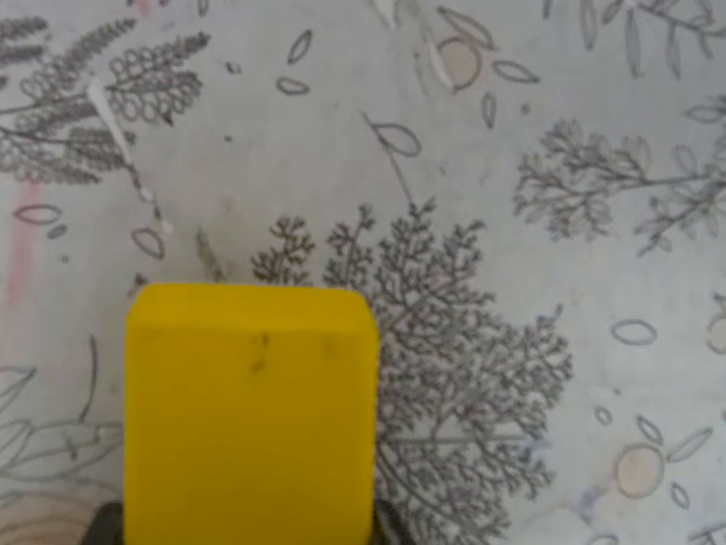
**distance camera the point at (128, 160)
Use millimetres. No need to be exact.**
about 94 mm

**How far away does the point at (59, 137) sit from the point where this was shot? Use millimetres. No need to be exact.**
about 90 mm

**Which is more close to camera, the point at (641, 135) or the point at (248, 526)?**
the point at (248, 526)

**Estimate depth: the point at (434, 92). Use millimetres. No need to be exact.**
about 106 mm

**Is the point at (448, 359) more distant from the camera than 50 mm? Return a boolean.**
true

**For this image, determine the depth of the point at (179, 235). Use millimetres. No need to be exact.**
about 99 mm

